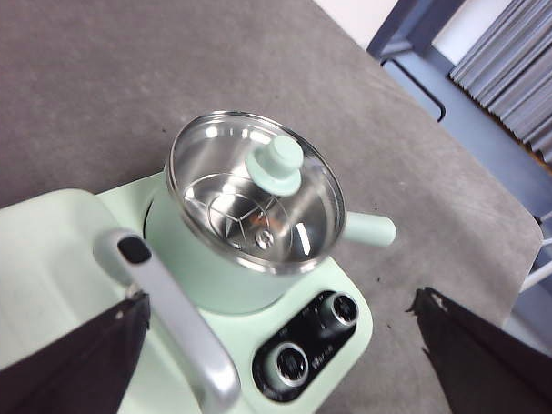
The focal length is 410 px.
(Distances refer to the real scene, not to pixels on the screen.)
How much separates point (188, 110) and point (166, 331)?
37.1cm

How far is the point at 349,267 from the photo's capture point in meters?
0.53

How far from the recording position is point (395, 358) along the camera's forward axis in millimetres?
481

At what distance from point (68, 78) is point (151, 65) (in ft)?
0.39

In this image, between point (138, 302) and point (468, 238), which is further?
point (468, 238)

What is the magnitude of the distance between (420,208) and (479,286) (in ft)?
0.48

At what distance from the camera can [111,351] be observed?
0.10 metres

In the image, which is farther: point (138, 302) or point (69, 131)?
point (69, 131)

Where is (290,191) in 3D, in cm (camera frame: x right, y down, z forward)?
(1.1, -1.2, 32.3)

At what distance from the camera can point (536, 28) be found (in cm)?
281.0

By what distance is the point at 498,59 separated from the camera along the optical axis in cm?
305.6

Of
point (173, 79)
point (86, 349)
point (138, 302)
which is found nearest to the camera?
point (86, 349)

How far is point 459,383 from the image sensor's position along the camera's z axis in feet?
0.32

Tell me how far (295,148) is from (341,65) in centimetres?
59.5

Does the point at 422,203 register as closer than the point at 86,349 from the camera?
No

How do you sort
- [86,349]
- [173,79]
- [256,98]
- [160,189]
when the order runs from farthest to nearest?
[256,98]
[173,79]
[160,189]
[86,349]

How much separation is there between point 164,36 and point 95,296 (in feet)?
1.57

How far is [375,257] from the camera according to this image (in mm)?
564

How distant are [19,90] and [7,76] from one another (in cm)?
2.3

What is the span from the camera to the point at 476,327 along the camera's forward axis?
0.09 meters

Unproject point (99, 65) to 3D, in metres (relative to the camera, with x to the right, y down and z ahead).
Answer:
(-0.228, -0.184, 0.541)

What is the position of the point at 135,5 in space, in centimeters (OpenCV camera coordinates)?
(-22.0, -31.8, 65.4)

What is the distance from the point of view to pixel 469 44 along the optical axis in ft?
10.48
